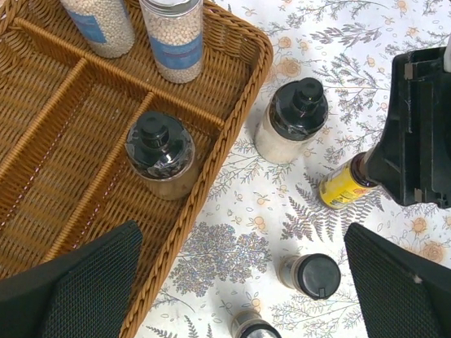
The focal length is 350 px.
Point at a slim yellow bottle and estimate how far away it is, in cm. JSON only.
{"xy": [344, 185], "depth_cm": 36.3}
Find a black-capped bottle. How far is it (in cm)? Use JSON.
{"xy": [296, 113], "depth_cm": 33.6}
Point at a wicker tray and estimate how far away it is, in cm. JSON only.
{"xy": [20, 184], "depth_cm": 37.9}
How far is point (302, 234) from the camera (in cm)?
43.3
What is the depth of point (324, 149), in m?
0.460
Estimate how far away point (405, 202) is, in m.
0.238
